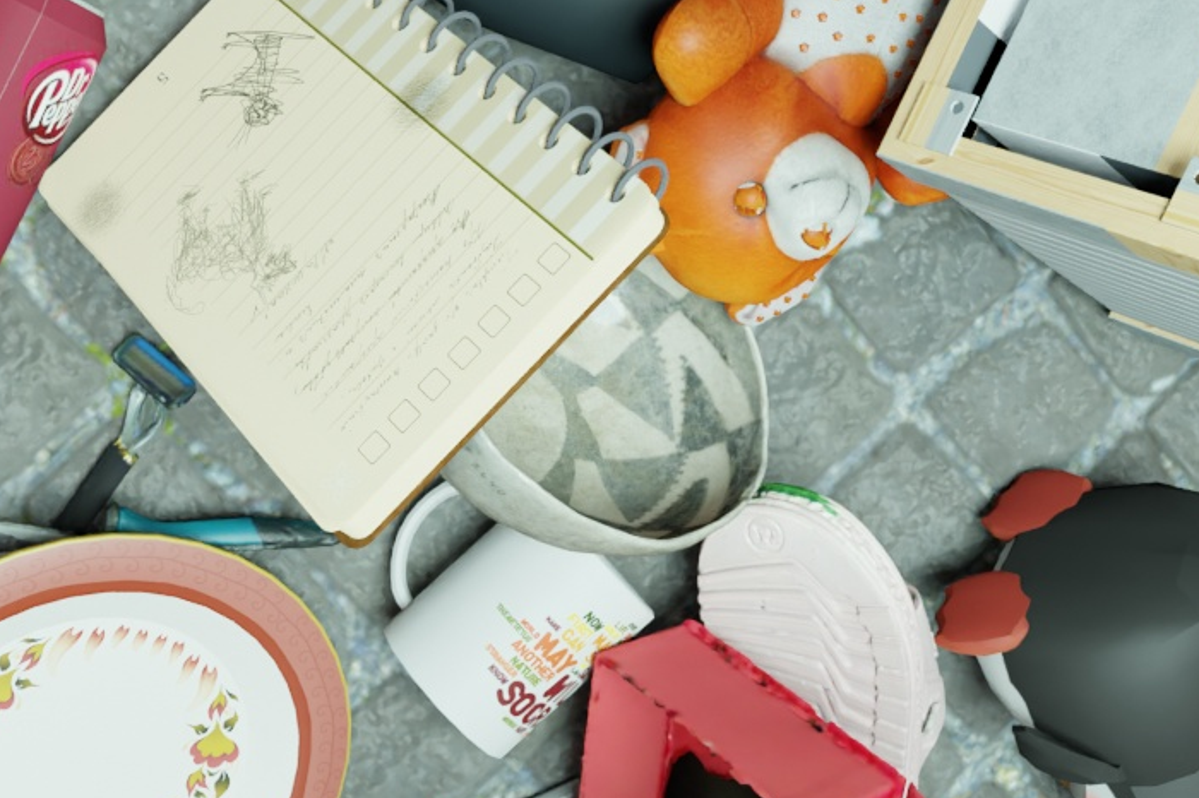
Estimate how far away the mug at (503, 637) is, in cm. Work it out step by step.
Endpoints: (409, 510), (577, 692)
Physical size ≈ 10.6 cm
Apparent size = sqrt((577 - 409)^2 + (692 - 510)^2) = 248 px
Focal length ≈ 1570 px
Depth = focal length * physical size / apparent size = 1570 * 10.6 / 248 = 67.1 cm
